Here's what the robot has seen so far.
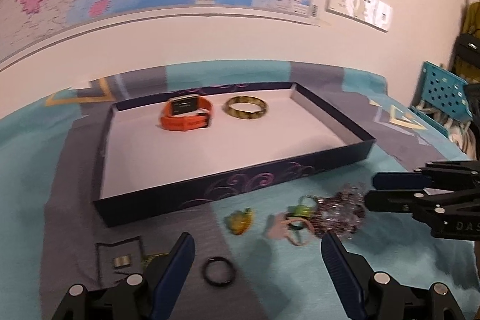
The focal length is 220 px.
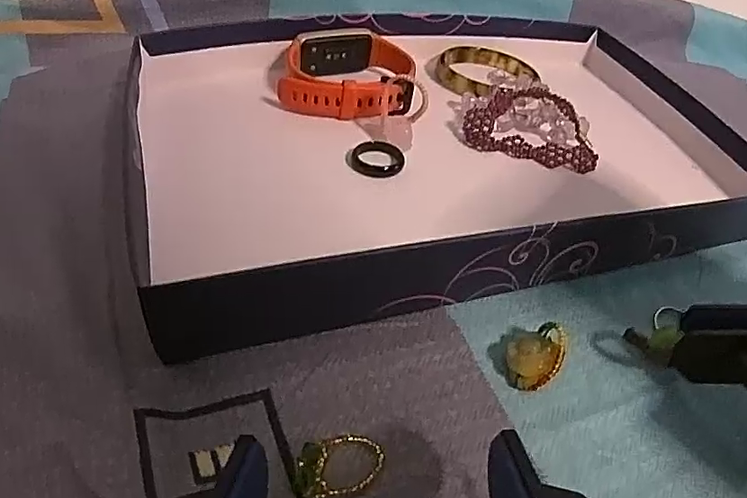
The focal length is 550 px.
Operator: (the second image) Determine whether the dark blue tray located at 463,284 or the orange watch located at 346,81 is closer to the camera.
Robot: The dark blue tray, by the look of it.
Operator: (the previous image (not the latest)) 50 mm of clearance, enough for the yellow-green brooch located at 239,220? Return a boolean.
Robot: True
